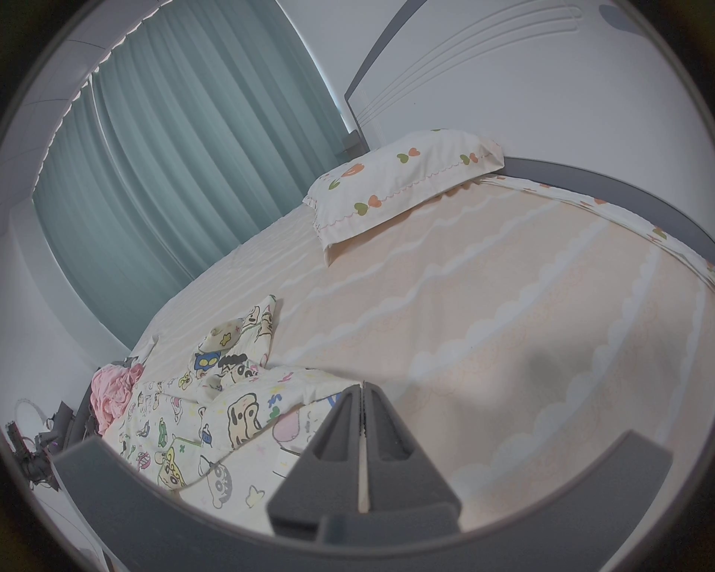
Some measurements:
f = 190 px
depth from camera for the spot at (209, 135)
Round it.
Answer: 87 cm
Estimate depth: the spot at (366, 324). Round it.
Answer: 18 cm
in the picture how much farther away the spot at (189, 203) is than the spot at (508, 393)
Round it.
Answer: 96 cm
